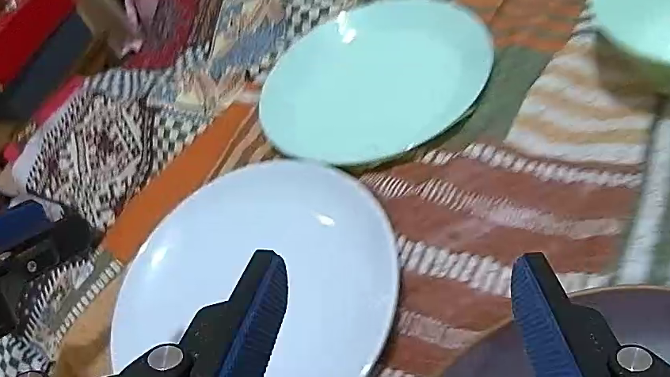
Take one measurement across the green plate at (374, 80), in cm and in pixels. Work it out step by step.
Physical size ≈ 18.3 cm
Edge pixels: (270, 143), (481, 22)
Size in pixels = √((481 - 270)² + (143 - 22)²) = 243 px
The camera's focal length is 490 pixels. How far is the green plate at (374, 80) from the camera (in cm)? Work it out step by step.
Distance = focal length · physical size / size in pixels = 490 · 18.3 / 243 = 36.9 cm
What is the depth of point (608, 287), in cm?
19.4
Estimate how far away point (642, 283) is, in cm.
19.2
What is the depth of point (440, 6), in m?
0.395
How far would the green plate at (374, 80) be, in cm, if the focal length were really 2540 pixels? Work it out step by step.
Distance = focal length · physical size / size in pixels = 2540 · 18.3 / 243 = 191.3 cm
